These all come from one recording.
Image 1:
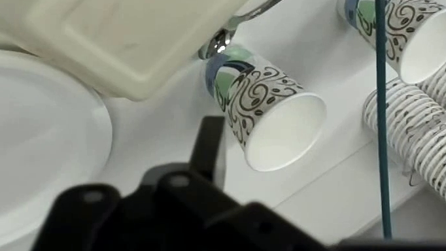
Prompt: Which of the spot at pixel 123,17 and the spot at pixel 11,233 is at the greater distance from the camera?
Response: The spot at pixel 11,233

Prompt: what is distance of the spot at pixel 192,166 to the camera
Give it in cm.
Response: 12.6 cm

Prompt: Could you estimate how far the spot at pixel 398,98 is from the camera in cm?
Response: 65.5 cm

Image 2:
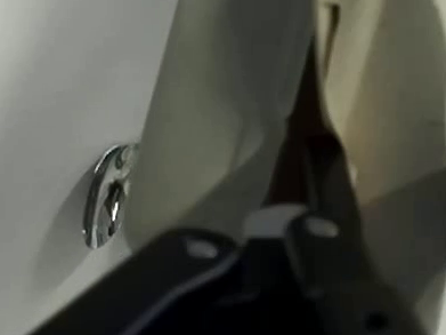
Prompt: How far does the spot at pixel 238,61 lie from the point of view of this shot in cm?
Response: 16.9 cm

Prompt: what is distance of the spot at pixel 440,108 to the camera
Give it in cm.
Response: 15.8 cm

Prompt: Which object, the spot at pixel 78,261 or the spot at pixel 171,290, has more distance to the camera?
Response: The spot at pixel 78,261

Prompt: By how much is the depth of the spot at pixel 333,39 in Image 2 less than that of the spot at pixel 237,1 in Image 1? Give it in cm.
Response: 18.6 cm

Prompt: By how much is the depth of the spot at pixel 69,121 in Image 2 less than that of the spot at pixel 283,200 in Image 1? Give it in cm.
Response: 36.6 cm

